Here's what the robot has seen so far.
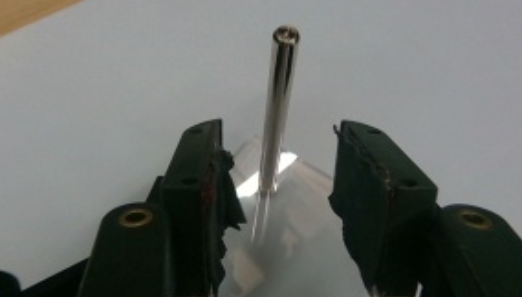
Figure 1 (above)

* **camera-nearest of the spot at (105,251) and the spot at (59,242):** spot at (105,251)
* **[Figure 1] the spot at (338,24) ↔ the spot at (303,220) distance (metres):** 0.10
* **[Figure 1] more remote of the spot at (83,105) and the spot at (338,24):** spot at (338,24)
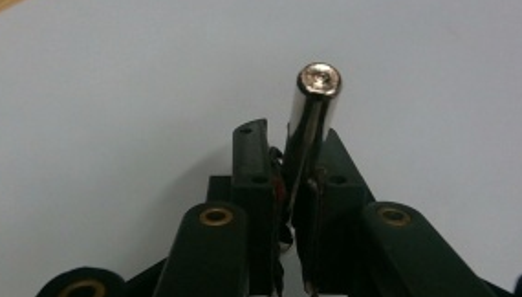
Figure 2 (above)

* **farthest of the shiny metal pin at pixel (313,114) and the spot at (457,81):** spot at (457,81)
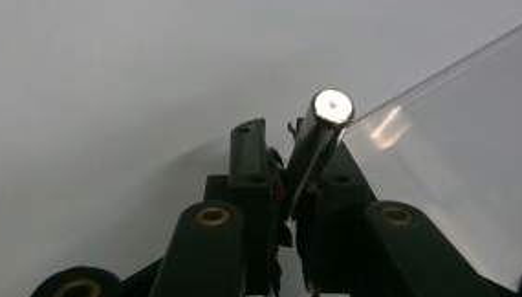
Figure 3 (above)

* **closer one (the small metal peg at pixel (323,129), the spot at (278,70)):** small metal peg at pixel (323,129)
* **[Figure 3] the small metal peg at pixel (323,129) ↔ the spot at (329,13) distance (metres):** 0.10
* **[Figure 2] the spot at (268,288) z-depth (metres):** 0.08
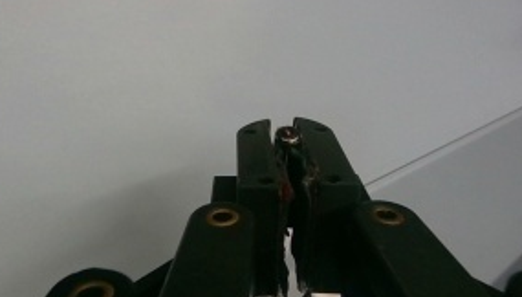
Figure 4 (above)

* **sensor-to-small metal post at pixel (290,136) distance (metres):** 0.10
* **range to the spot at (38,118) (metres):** 0.15
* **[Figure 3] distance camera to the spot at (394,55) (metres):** 0.15
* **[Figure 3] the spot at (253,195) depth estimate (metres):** 0.08
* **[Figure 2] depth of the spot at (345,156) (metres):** 0.09
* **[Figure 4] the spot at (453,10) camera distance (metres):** 0.27
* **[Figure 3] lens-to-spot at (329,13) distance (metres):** 0.15
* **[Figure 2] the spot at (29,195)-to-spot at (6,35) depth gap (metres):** 0.03
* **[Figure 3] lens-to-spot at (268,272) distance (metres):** 0.08
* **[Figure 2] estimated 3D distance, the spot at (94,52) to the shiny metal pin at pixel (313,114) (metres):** 0.11
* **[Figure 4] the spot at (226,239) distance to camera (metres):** 0.07
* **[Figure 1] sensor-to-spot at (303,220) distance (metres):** 0.14
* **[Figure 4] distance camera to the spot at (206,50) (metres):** 0.19
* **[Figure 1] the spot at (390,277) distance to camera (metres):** 0.08
